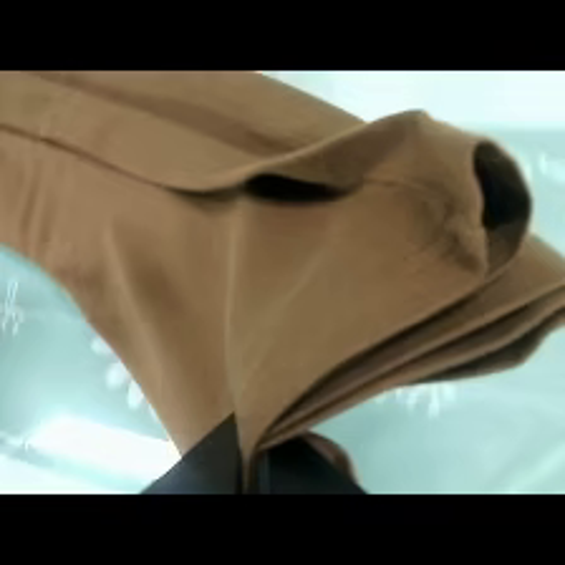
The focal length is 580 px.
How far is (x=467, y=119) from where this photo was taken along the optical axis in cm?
29.4

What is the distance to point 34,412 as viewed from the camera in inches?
18.98

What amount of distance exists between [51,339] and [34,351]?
24 mm

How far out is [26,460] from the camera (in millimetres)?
496

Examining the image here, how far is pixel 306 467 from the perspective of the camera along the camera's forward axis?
14.5cm

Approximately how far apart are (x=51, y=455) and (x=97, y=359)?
0.343ft

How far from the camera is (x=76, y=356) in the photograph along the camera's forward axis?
0.450 meters

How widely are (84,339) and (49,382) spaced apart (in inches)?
2.29

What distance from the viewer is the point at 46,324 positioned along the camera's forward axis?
1.492 ft

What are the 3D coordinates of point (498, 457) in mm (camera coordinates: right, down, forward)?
(141, 81, 324)

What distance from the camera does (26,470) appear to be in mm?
497

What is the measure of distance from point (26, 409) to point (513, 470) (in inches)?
14.57

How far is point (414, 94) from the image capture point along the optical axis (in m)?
0.302

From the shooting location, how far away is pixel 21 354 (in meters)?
0.475

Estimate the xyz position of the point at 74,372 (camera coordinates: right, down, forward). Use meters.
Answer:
(-0.134, 0.046, 0.455)

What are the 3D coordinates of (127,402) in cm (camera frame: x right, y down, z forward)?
(-9.0, 6.7, 43.9)
